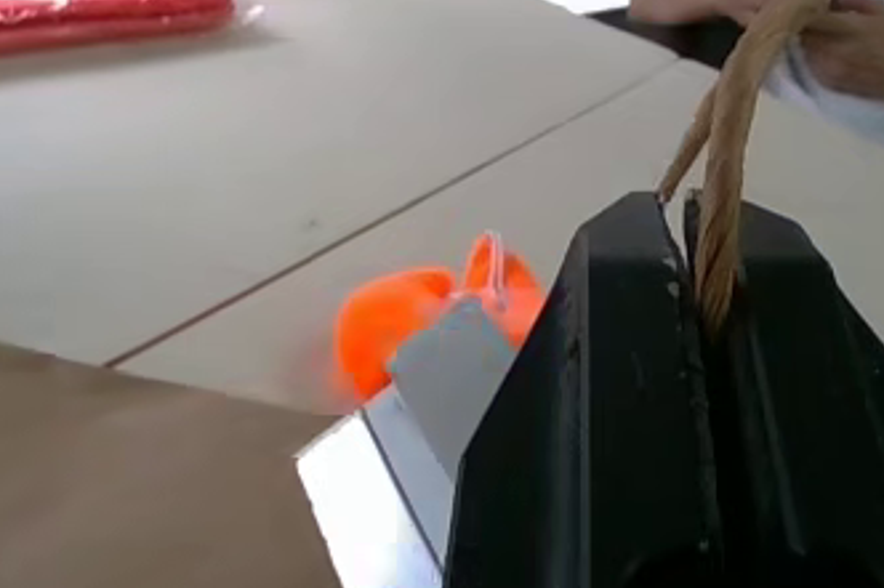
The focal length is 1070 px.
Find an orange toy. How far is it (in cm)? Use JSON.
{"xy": [392, 307], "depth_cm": 35.3}
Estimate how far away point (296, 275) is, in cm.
40.5
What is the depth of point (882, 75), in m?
0.990
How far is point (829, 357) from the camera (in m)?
0.069
